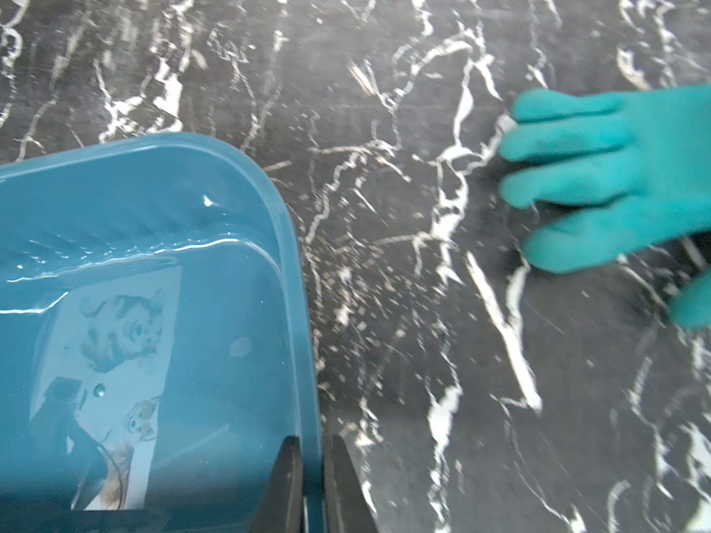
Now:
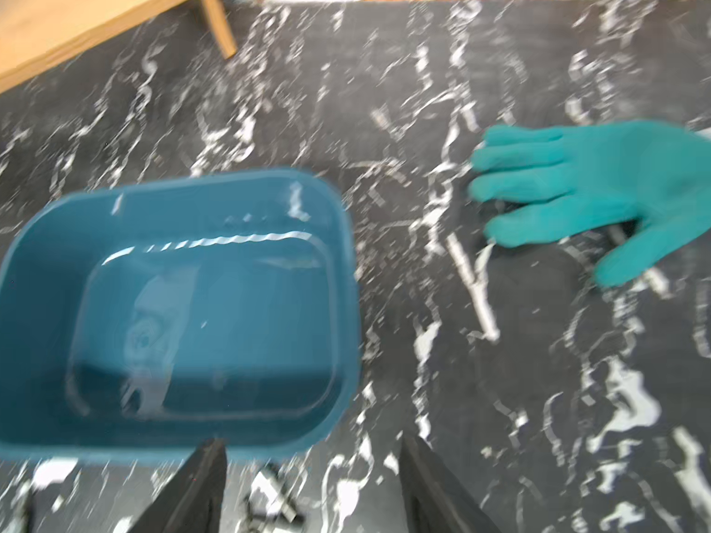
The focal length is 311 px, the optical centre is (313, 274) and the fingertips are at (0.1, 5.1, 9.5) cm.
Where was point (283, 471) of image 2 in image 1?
out of view
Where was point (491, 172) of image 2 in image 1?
[534, 165]
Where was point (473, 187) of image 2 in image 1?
[507, 186]
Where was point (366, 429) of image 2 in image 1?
out of view
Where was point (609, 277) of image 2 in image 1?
[690, 314]
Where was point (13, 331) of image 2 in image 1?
out of view
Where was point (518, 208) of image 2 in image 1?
[566, 214]
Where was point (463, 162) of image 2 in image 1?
[483, 144]
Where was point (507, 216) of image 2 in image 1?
[554, 228]
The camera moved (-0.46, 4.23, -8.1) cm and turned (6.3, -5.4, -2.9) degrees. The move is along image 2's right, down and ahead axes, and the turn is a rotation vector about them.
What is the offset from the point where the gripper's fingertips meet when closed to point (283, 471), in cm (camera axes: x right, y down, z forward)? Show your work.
Same point in image 1: out of view, so can't triangulate
Depth by eye ≈ 21.1 cm
Right of the camera ≈ -2.0 cm
Down from the camera ≈ 12.5 cm
Offset = (right, down, depth) - fingertips = (-2.0, 12.5, 21.1) - (0.1, 5.1, 9.5) = (-2.1, 7.4, 11.6) cm
Between the fingers? no
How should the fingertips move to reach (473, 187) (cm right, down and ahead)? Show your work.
Same point in image 1: (507, 186)
Lens distortion: small
Corrected for the turn = (507, 186) rotated by (-6.3, 5.4, 2.9) degrees = (549, 228)
Disparity in x = 549 - 473 = 76 px
Pixels from centre = 549 - 313 = 236 px
Depth = (focal length * move right - pixels from centre * move ahead) / disparity = (311 * (-0.46) - 236 * (-8.1)) / 76 = (-143.06 - (-1911.6)) / 76 = 1768.54 / 76 = 23.3 cm
Right of the camera ≈ 12.1 cm
Down from the camera ≈ -6.1 cm
Offset = (right, down, depth) - fingertips = (12.1, -6.1, 23.3) - (0.1, 5.1, 9.5) = (12.0, -11.2, 13.8) cm
Between the fingers? no
